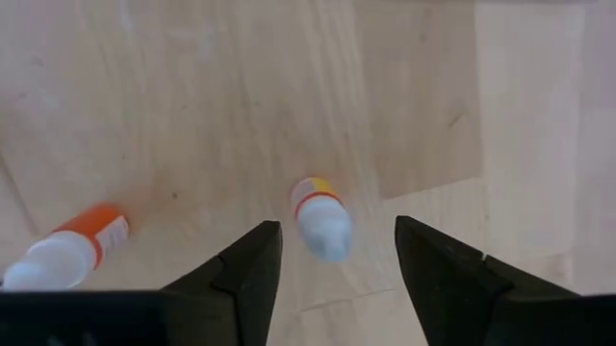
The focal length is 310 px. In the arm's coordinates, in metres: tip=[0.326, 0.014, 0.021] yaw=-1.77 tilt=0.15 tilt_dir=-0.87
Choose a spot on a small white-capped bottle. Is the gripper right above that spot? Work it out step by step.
Small white-capped bottle: pixel (322, 223)
Where the gripper would land: (338, 226)
Error right in the picture ≈ -0.007 m
Error up in the picture ≈ 0.007 m
Picture right, in the arm's axes = (cos(yaw), sin(yaw)) = (cos(-1.77), sin(-1.77)) = (-0.198, -0.980)
Picture up, in the arm's axes = (-sin(yaw), cos(yaw)) = (0.980, -0.198)
Move = error right × picture right + error up × picture up = -0.007 × (-0.198, -0.980) + 0.007 × (0.980, -0.198) = (0.008, 0.005) m
Goal = tip + move = (0.326, 0.014) + (0.008, 0.005) = (0.334, 0.019) m
Distance to move = √(0.008² + 0.005²) = 0.009 m
Lined up (within 0.02 m)? 0.009 < 0.02, so yes
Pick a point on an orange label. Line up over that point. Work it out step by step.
Orange label: pixel (93, 222)
Where the gripper would land: (338, 226)
Error right in the picture ≈ -0.089 m
Error up in the picture ≈ 0.000 m
Picture right, in the arm's axes = (cos(yaw), sin(yaw)) = (cos(-1.77), sin(-1.77)) = (-0.198, -0.980)
Picture up, in the arm's axes = (-sin(yaw), cos(yaw)) = (0.980, -0.198)
Move = error right × picture right + error up × picture up = -0.089 × (-0.198, -0.980) + 0.000 × (0.980, -0.198) = (0.018, 0.087) m
Goal = tip + move = (0.326, 0.014) + (0.018, 0.087) = (0.344, 0.101) m
Distance to move = √(0.018² + 0.087²) = 0.089 m
Lined up before the move (within 0.02 m)? 0.089 ≥ 0.02, so no
